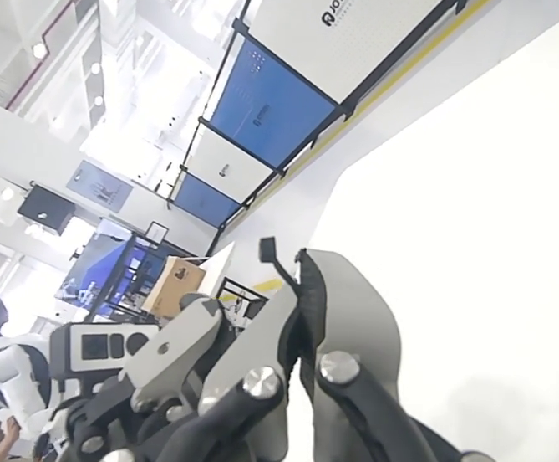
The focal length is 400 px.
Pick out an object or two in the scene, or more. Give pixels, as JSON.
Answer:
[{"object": "black plastic zip tie", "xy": [271, 253]}]

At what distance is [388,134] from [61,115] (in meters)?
5.253

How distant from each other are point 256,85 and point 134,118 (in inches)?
123.64

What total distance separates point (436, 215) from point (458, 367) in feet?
0.564

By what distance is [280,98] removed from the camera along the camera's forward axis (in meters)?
3.377

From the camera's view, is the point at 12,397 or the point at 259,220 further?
the point at 259,220

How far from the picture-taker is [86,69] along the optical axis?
5.936 m

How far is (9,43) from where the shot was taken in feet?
18.017

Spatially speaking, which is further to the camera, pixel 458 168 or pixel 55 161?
pixel 55 161

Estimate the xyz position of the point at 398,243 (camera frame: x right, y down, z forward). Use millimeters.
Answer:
(141, 17, 420)

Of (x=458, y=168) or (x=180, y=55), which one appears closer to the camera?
(x=458, y=168)

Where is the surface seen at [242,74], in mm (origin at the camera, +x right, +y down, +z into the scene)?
(-253, -1252, 3337)

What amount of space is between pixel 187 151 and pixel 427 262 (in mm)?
4521

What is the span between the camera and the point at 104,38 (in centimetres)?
572.1

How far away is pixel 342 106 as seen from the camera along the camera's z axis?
124.59 inches

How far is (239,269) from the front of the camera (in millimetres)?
3624

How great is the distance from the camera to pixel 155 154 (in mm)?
5938

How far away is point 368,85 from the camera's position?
9.537 ft
